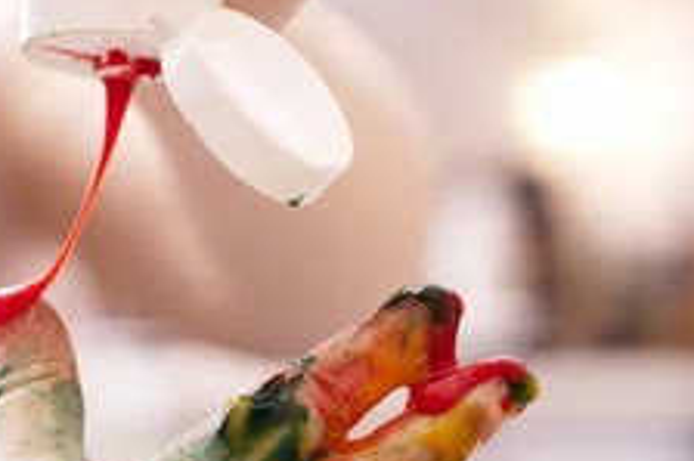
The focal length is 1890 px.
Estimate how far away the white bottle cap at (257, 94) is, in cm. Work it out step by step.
Edge pixels: (189, 22), (326, 189)
Real span ≈ 4.2 cm
Span in pixels = √((326 − 189)² + (189 − 22)²) = 216 px
Distance = focal length × real span / span in pixels = 1890 × 4.2 / 216 = 36.8 cm
